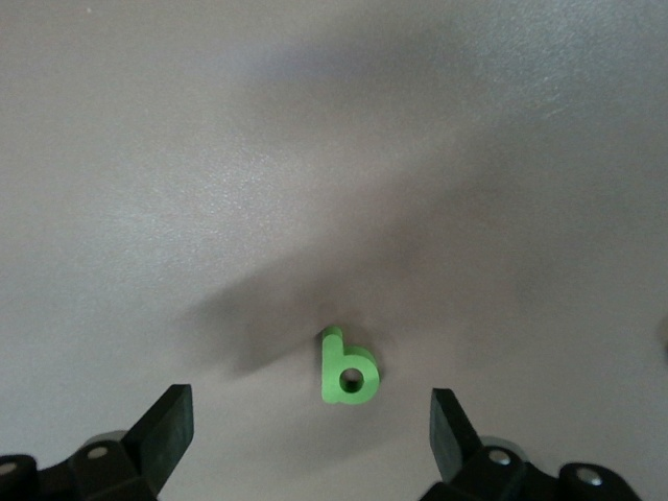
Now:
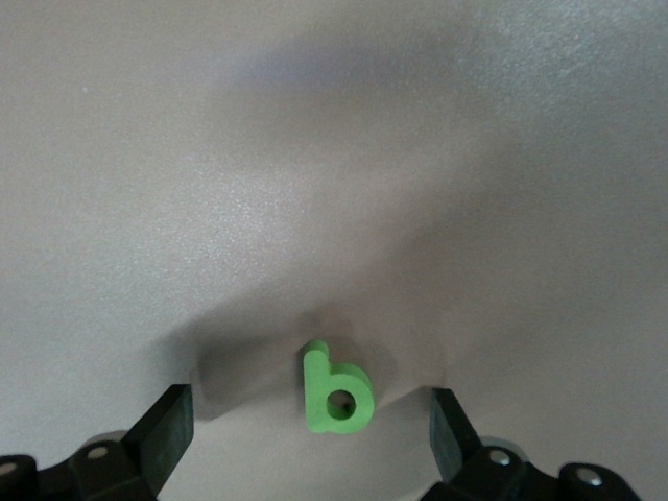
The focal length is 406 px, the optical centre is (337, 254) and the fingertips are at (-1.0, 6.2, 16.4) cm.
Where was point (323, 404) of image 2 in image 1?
[337, 380]
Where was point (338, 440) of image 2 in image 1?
[348, 409]
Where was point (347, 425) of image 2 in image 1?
[356, 397]
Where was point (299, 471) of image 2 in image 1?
[313, 435]
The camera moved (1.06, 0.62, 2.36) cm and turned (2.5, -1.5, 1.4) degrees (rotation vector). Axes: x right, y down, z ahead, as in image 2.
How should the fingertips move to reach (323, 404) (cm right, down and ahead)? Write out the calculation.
In image 1: (337, 380)
Lens distortion: small
Corrected for the turn = (337, 380) rotated by (-2.5, 1.5, -1.4) degrees = (351, 400)
Shift in x = 351 - 323 = 28 px
Pixels from centre = 351 - 337 = 14 px
Depth = (focal length * move right - pixels from centre * move ahead) / shift = (406 * 1.06 - 14 * 2.36) / 28 = (430.36 - 33.04) / 28 = 397.32 / 28 = 14.2 cm
Right of the camera = (x - centre x) * depth / focal length = (323 - 337) * 14.2 / 406 = -0.5 cm
Down from the camera = (y - centre y) * depth / focal length = (404 - 254) * 14.2 / 406 = 5.2 cm
From the fingertips = (right, down, depth) - fingertips = (-0.5, 5.2, 14.2) - (-1.0, 6.2, 16.4) = (0.5, -1.0, -2.2) cm
Between the fingers? maybe
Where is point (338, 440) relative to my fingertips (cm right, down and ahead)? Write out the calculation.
In image 1: (348, 409)
Lens distortion: small
Corrected for the turn = (348, 409) rotated by (-2.5, 1.5, -1.4) degrees = (363, 429)
Shift in x = 363 - 338 = 25 px
Pixels from centre = 363 - 337 = 26 px
Depth = (focal length * move right - pixels from centre * move ahead) / shift = (406 * 1.06 - 26 * 2.36) / 25 = (430.36 - 61.36) / 25 = 369 / 25 = 14.8 cm
Right of the camera = (x - centre x) * depth / focal length = (338 - 337) * 14.8 / 406 = 0.0 cm
Down from the camera = (y - centre y) * depth / focal length = (440 - 254) * 14.8 / 406 = 6.8 cm
From the fingertips = (right, down, depth) - fingertips = (0.0, 6.8, 14.8) - (-1.0, 6.2, 16.4) = (1.0, 0.6, -1.6) cm
Between the fingers? yes
